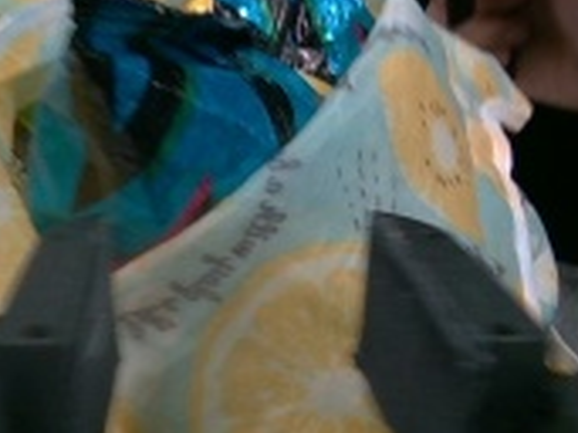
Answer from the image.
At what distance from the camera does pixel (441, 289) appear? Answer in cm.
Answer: 8.9 centimeters
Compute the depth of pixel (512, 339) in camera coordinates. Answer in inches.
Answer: 3.0 inches
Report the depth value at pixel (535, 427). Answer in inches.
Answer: 3.1 inches
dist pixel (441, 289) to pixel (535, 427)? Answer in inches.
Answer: 0.7 inches
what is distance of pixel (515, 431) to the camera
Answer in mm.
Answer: 79 millimeters
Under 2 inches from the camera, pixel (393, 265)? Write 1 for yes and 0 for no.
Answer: 0
